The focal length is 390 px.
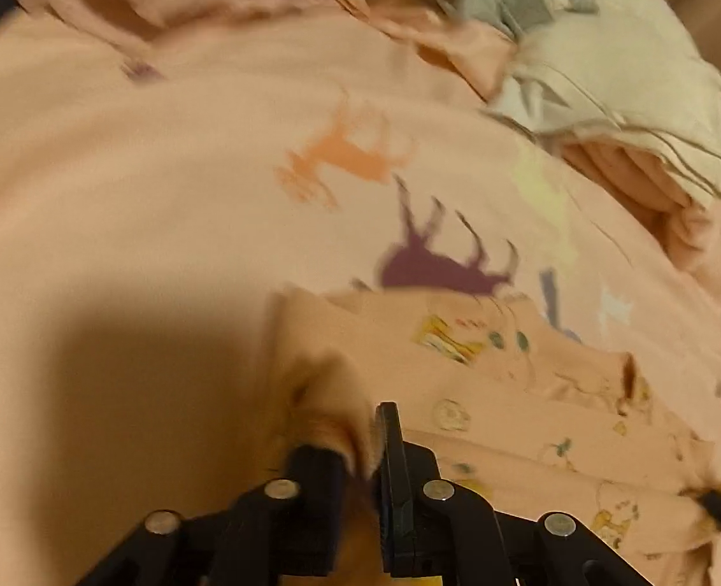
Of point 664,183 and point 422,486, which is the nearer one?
point 422,486

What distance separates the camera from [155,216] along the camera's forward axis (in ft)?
0.437

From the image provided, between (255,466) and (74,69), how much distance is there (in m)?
0.202

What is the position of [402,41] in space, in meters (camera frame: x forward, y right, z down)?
(0.279, 0.034, -0.210)

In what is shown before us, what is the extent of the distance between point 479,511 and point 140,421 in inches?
3.90

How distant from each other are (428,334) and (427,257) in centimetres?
4.4

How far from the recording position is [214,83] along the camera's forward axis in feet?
0.542

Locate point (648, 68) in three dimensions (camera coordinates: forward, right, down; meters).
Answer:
(0.244, 0.262, -0.212)

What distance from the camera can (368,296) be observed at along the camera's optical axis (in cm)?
15.3

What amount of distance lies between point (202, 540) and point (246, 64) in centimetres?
21.6

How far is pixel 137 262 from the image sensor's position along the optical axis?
12.3 cm

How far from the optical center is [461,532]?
0.063 metres

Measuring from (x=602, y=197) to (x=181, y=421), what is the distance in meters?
0.332

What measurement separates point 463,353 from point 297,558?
11.5 centimetres

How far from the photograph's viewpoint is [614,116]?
0.816 feet

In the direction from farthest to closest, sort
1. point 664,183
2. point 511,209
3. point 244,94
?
point 664,183 > point 511,209 > point 244,94

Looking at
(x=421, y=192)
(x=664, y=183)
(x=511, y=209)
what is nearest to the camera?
(x=421, y=192)

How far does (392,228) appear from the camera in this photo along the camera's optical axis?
184 mm

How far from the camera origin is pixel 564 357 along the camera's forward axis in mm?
193

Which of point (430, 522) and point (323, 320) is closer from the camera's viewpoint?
point (430, 522)

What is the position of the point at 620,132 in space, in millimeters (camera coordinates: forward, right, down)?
(254, 213, -137)

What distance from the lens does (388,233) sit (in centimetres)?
18.1

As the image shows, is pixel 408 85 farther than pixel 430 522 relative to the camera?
Yes
